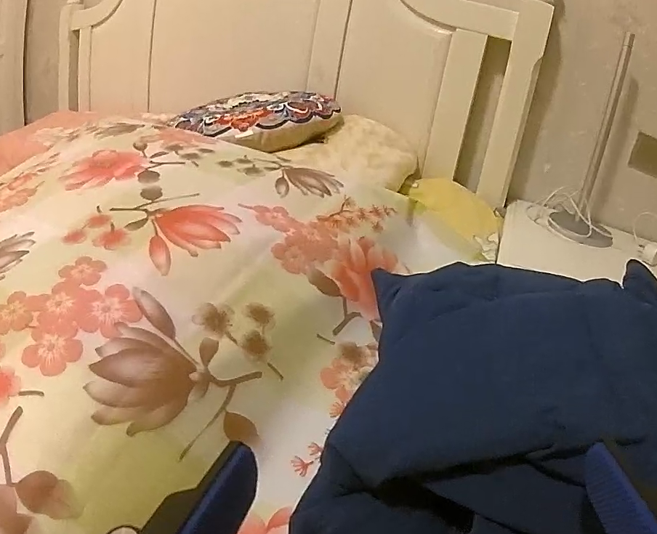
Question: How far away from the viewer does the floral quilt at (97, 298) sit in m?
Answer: 0.193

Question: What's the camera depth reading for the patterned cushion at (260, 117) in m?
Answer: 0.763

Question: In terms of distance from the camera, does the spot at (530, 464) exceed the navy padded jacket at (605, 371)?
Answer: no

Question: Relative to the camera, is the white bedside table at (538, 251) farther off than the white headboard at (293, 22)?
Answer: no

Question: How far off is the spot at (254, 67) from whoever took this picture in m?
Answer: 1.073

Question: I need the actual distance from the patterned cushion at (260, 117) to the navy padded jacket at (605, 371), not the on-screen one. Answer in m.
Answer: 0.724

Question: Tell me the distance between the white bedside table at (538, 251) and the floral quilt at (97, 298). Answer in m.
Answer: 0.732

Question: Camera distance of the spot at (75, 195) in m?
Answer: 0.269

